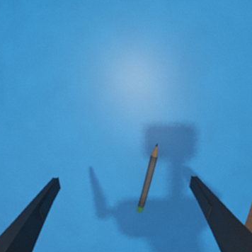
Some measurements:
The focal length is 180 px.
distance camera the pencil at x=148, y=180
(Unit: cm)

It's 19 cm away.

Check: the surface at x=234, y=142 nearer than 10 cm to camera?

Nope.

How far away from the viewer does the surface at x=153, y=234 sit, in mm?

It's roughly 212 mm from the lens.

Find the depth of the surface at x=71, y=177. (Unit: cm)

The camera is 21 cm from the surface at x=71, y=177.

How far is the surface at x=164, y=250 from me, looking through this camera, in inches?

Roughly 8 in from the viewpoint.

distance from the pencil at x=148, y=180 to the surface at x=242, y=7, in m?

About 0.25 m apart.

